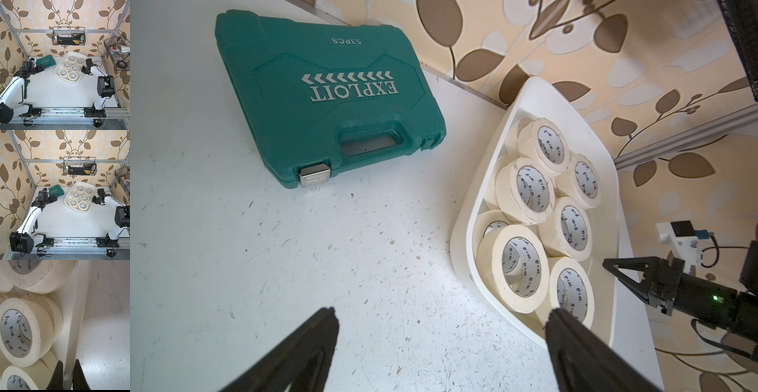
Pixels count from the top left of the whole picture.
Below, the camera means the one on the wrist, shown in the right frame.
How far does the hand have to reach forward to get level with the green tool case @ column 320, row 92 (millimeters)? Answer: That'd be 229 millimeters.
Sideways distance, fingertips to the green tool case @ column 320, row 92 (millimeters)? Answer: Probably 149 millimeters left.
